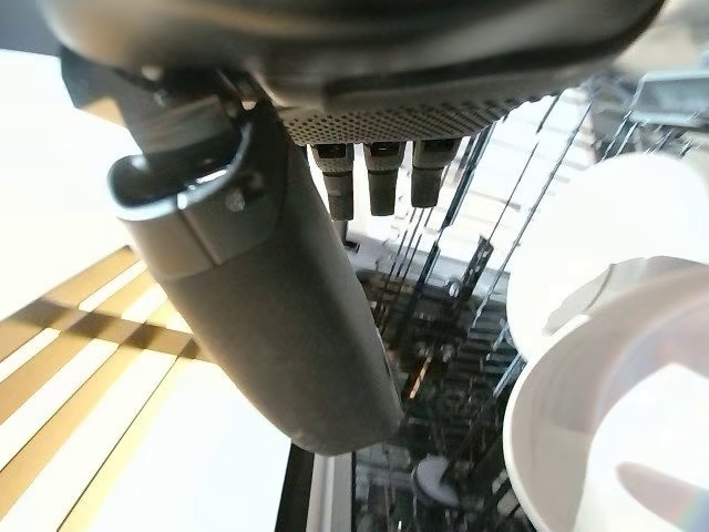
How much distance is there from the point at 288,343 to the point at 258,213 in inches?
1.10

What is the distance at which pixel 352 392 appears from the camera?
0.085 metres

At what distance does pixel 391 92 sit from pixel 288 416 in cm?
7.4

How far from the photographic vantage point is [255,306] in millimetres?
62

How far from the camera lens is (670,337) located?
24.6cm

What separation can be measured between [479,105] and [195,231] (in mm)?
57

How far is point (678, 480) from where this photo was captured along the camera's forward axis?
239 mm

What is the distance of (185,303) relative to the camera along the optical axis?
6.2 cm

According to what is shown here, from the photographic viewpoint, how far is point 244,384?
0.249ft

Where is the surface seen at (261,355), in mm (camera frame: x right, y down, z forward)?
(-19, 16, 69)

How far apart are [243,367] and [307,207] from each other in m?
0.037

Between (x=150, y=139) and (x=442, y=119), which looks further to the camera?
(x=442, y=119)

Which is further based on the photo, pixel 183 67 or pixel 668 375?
pixel 668 375

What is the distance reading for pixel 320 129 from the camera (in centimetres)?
8.1

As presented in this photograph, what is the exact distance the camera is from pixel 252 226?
0.054m

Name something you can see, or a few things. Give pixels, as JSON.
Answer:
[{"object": "white plate rims", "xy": [577, 366]}]

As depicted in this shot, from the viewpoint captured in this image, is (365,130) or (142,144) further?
(365,130)

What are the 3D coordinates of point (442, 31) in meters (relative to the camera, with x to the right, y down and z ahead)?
(0.011, -0.032, 0.043)
